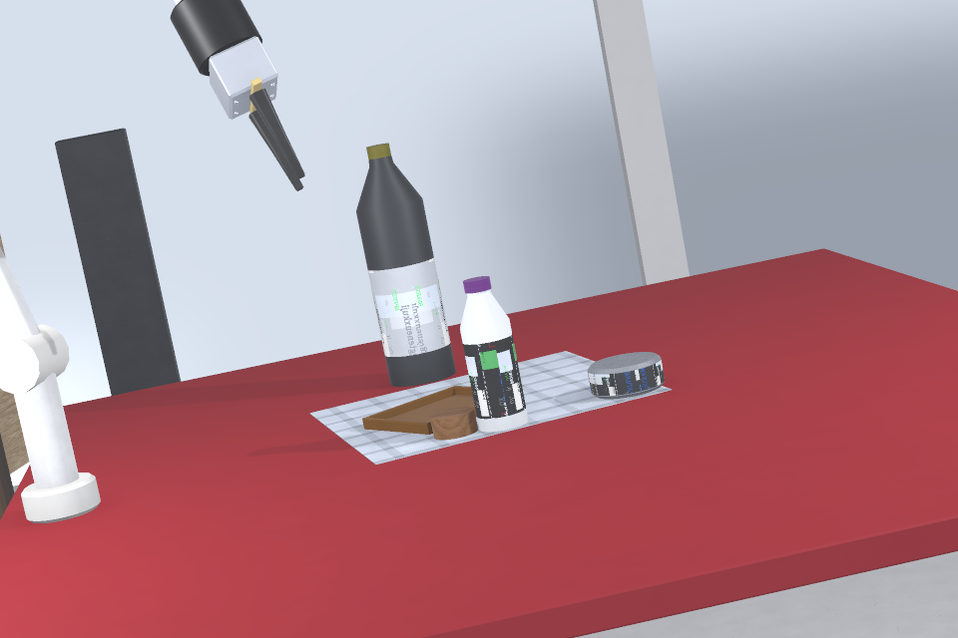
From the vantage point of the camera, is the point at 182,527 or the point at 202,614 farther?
the point at 182,527

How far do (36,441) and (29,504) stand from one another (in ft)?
0.23

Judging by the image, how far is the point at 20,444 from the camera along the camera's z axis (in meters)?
6.96

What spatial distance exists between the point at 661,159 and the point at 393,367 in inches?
127.43

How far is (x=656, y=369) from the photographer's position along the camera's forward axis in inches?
81.67

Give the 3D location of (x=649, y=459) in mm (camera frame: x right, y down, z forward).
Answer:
(165, 136, 1783)

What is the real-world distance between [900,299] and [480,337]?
2.063 ft

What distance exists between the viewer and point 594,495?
1.69 metres

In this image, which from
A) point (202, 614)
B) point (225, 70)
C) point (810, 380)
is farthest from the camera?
point (810, 380)

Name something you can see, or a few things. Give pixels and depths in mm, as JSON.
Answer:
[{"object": "cylinder", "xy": [454, 423], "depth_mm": 2023}]

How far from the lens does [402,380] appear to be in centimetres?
238.2

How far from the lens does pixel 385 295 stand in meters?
2.36

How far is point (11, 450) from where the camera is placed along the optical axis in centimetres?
687.8

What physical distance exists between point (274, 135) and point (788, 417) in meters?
0.59

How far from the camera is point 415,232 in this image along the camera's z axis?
7.723 feet

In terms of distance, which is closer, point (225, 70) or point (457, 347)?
point (225, 70)

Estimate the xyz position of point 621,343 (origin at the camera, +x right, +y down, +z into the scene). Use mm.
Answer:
(185, 32, 2396)

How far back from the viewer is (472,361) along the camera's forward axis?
201.7 cm
